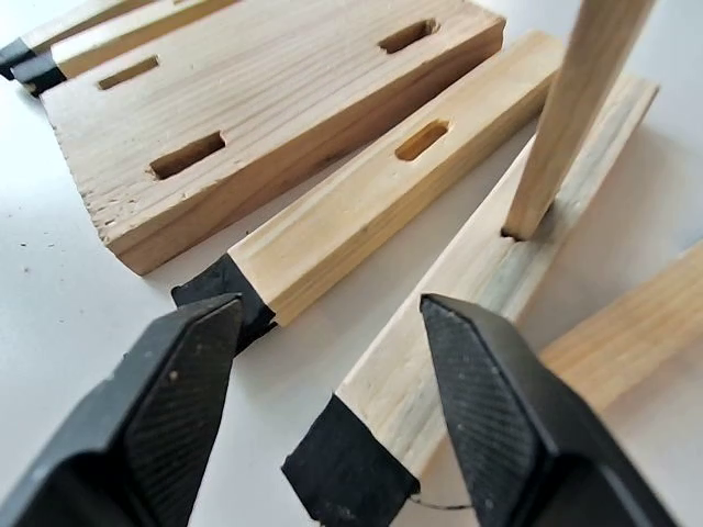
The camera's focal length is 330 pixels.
Between the spot at (68, 346) and the spot at (536, 214), the one that lies farther from the camera is the spot at (68, 346).
The spot at (642, 337) and the spot at (236, 29) differ in depth, and the closer of them is the spot at (642, 337).
In this image, the depth of the spot at (629, 335) is roughly eleven centimetres.
